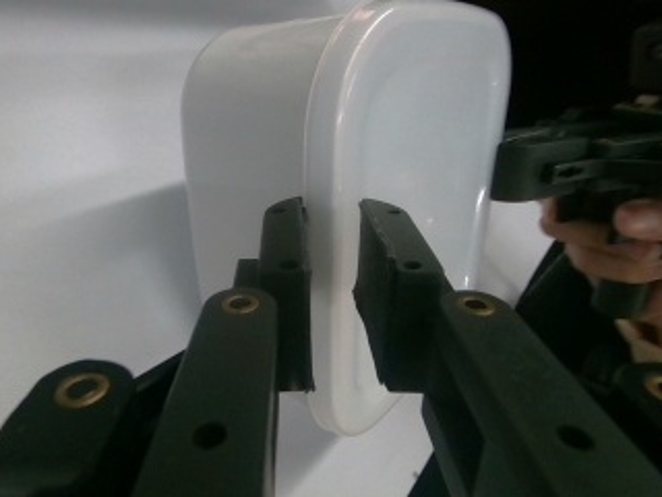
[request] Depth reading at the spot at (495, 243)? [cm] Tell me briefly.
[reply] That's 40.7 cm.
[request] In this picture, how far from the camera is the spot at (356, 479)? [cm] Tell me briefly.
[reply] 19.6 cm from the camera.
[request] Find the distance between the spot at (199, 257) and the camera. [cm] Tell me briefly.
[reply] Maybe 17.3 cm.
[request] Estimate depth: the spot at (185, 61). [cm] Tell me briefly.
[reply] Estimated at 21.6 cm.
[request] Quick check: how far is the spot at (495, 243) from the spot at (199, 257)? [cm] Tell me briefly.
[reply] It comes to 30.6 cm.
